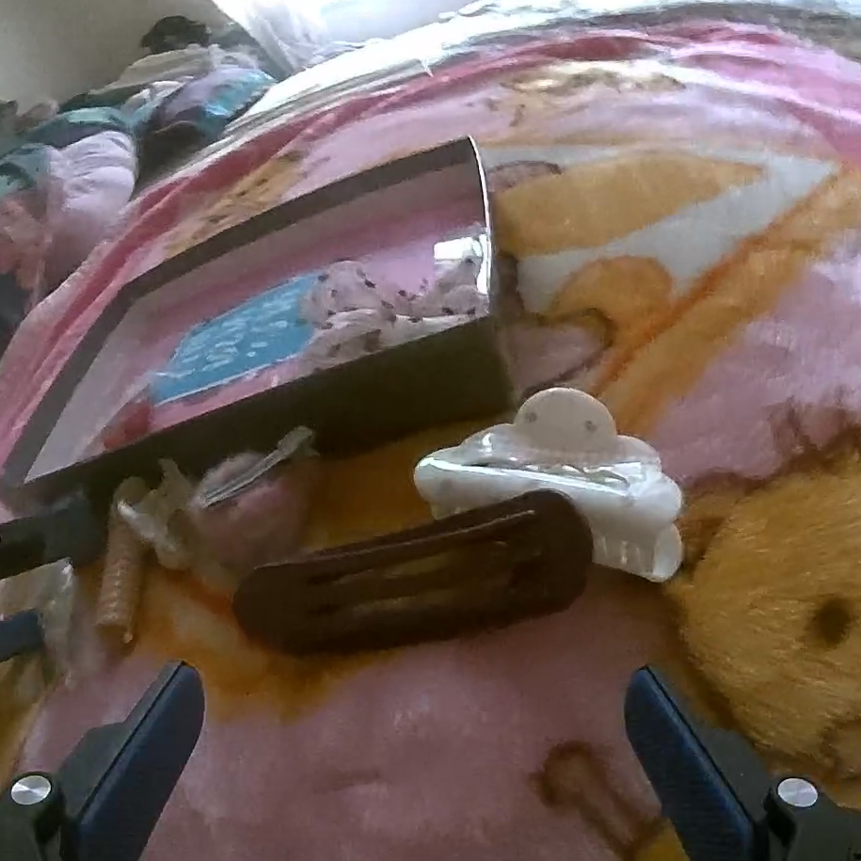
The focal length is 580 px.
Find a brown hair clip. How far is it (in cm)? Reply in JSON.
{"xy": [420, 577], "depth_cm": 15.8}
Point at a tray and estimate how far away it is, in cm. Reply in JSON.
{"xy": [326, 407], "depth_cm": 21.0}
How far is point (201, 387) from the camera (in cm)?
30.7
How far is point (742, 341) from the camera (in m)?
0.184
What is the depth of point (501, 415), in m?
0.210
